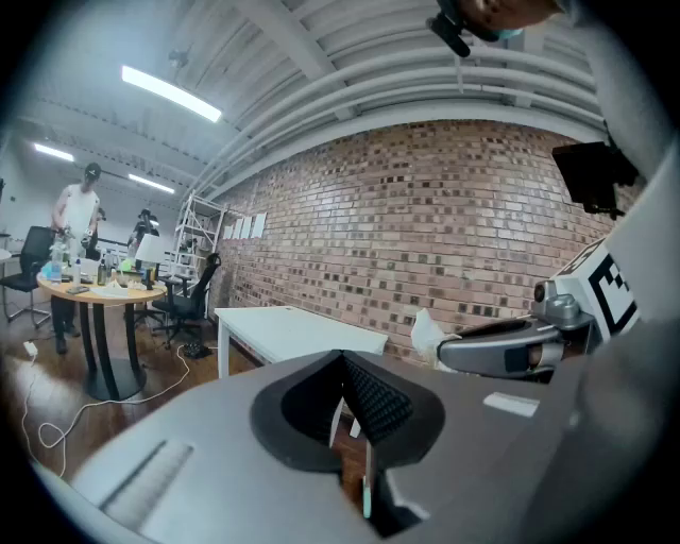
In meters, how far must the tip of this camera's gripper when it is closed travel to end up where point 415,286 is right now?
0.846

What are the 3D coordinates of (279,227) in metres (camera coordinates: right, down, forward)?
(-0.563, -0.422, 1.488)

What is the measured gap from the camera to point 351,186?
1147 millimetres

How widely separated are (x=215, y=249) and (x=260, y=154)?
172.9 cm

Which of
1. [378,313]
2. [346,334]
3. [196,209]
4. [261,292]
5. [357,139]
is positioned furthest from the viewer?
[196,209]

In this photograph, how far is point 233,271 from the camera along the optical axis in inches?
73.69

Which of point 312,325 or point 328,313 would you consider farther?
point 328,313

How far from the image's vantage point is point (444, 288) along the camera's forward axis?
2.495 feet

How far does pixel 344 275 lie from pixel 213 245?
98.19 inches

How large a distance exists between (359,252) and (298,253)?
1.809ft

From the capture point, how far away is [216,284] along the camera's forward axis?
2.128m

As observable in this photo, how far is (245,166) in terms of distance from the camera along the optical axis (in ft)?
7.648

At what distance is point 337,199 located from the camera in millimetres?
1194

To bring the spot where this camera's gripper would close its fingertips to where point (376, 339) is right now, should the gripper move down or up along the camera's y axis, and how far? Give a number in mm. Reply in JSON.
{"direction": "down", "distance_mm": 300}

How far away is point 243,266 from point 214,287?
991mm

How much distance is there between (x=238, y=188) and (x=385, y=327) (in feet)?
9.641

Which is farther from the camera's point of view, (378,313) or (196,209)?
(196,209)

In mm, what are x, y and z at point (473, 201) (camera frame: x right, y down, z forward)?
(786, -404, 720)

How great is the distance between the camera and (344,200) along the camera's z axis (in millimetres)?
1156

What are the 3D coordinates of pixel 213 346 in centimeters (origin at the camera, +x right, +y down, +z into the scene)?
(-146.6, 89.7, 150.3)

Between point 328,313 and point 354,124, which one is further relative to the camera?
point 354,124

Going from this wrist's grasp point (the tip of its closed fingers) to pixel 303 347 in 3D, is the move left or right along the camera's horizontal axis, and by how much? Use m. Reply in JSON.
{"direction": "left", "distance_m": 0.137}

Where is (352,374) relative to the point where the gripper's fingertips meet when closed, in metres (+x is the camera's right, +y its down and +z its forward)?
(0.001, 0.012, -0.019)

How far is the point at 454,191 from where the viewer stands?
78.0cm

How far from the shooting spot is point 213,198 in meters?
3.012

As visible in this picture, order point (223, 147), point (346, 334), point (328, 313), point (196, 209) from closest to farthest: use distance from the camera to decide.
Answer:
point (346, 334) → point (328, 313) → point (223, 147) → point (196, 209)

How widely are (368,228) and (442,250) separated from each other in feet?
1.565
